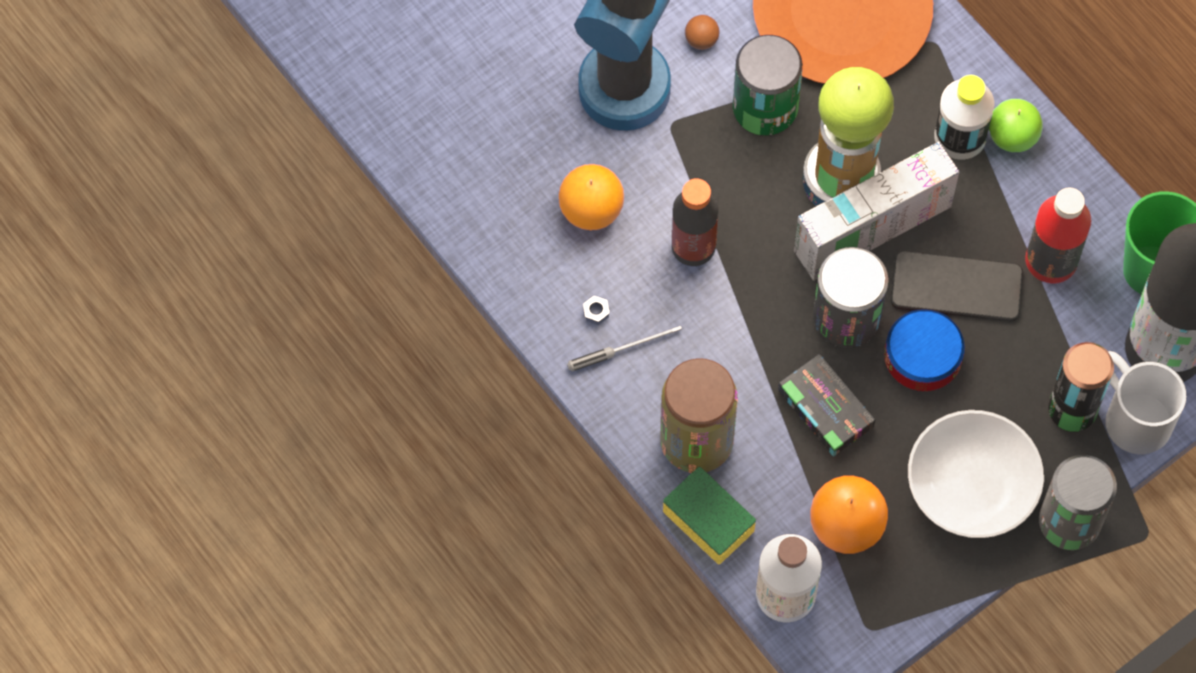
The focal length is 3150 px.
Looking through the camera, the nut at column 595, row 303 is about 346 cm away.
Relative to the camera, the screwdriver at column 610, row 352 sits at a depth of 343 cm.
The real-world distance between the bottle at column 964, row 118 and the box at column 826, row 405 is approximately 35 cm.
Taking depth into account, the point at column 1028, row 129 and the screwdriver at column 610, row 352 are 53 cm apart.
